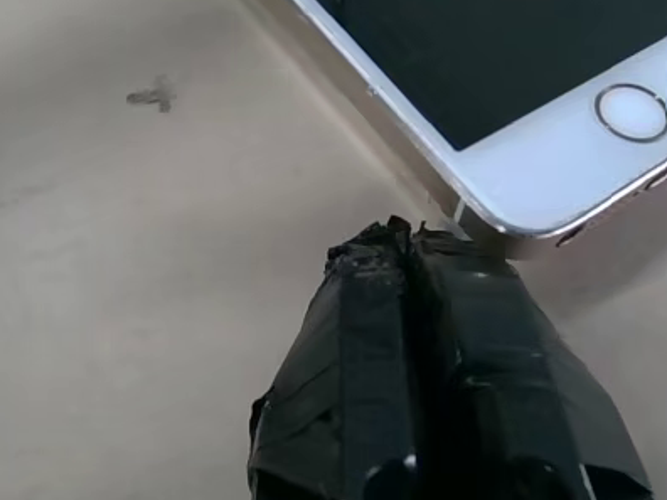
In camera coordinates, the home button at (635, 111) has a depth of 0.104 m.
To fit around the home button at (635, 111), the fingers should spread 0.012 m.
